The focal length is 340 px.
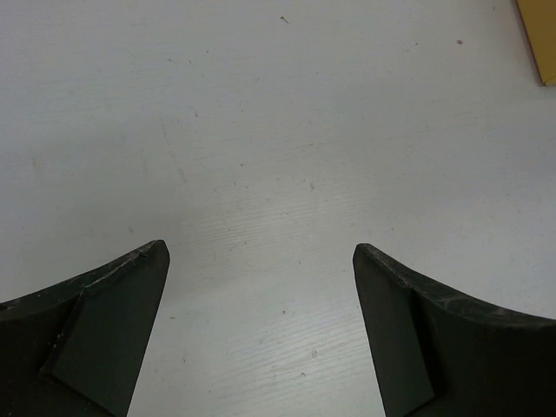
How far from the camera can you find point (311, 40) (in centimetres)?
35.1

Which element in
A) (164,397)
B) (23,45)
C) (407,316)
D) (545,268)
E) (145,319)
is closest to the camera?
(407,316)

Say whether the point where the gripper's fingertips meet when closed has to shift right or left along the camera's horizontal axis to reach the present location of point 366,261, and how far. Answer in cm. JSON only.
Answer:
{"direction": "right", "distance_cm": 4.2}

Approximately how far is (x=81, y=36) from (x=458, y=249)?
0.414 meters

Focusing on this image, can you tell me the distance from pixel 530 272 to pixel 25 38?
53.6 centimetres

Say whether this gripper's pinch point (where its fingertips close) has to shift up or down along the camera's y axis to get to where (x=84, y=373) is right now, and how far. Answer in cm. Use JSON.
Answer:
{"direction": "down", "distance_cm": 2.5}

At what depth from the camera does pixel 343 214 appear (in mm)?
325

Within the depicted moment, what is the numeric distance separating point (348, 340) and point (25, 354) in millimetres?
281

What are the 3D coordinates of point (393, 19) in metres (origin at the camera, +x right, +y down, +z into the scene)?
(0.135, -0.213, 0.375)

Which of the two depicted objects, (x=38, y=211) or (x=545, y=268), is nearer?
(x=38, y=211)

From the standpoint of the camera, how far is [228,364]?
0.284 metres

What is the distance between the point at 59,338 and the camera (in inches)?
2.98

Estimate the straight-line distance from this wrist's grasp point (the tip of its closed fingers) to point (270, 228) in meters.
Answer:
0.161

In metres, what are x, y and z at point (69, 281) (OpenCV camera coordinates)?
(-0.058, 0.020, 0.097)

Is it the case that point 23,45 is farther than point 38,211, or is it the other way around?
point 23,45

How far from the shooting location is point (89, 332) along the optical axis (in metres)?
0.087

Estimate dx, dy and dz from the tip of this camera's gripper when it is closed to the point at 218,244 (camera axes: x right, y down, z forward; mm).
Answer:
(-41, 12, 150)

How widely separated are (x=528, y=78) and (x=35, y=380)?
1.687 ft

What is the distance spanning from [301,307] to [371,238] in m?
0.094

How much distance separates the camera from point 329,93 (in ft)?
1.130

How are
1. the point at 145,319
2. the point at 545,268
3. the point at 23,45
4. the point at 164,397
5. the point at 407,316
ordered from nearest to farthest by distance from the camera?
the point at 407,316
the point at 145,319
the point at 164,397
the point at 23,45
the point at 545,268

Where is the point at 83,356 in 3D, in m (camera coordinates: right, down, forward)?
(-0.047, 0.037, 0.085)

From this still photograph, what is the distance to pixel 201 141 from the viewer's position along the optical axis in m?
0.312

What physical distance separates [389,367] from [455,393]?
0.036m

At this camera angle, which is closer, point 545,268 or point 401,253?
point 401,253

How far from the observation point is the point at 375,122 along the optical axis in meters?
0.348

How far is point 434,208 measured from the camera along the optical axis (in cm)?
34.3
